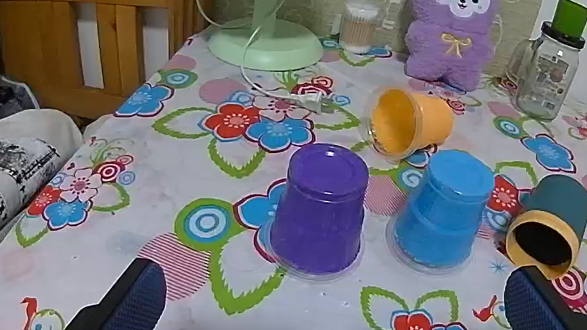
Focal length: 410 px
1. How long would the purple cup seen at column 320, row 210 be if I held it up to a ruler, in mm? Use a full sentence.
From one end to the other, the purple cup seen at column 320, row 210 is roughly 94 mm.
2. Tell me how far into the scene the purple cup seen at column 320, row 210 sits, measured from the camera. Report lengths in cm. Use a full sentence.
The purple cup seen at column 320, row 210 has a depth from the camera of 26 cm.
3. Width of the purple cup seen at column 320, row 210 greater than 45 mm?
Yes
